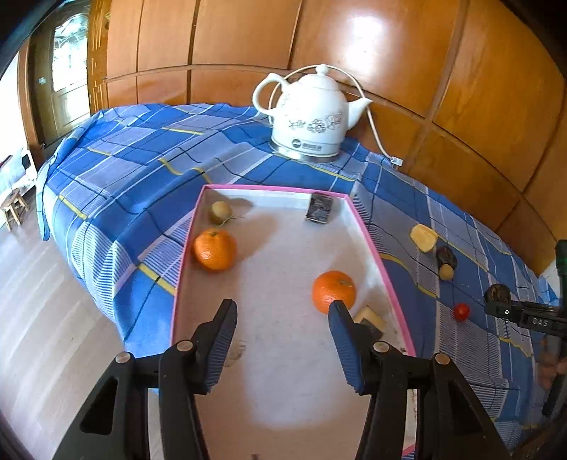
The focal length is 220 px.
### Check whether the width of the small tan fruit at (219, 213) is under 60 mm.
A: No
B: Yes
B

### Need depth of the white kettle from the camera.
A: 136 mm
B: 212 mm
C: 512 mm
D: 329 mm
D

